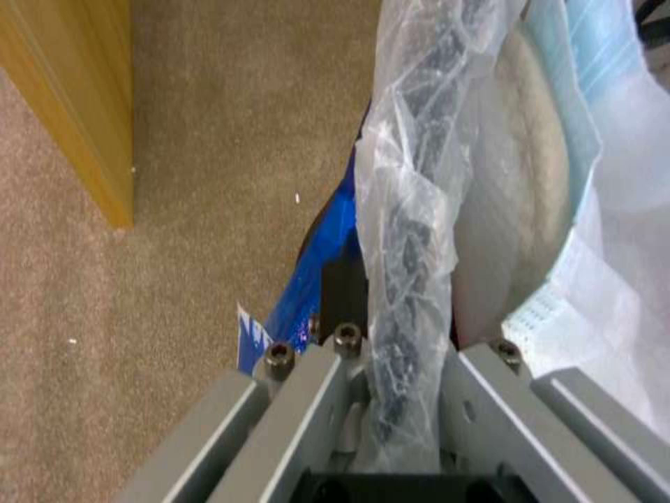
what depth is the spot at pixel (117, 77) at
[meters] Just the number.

0.442

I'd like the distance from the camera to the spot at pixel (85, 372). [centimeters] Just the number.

37.6

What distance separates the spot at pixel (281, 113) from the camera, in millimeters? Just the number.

526

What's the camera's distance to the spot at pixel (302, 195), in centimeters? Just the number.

48.7

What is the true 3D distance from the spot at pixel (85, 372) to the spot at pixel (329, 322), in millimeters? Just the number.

390

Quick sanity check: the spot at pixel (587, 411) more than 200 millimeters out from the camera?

No

